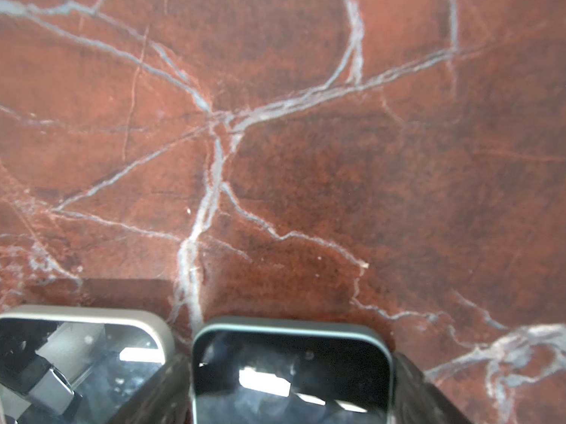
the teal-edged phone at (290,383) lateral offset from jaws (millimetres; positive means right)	3
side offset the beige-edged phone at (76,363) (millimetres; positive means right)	-78
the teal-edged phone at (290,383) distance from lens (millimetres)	90
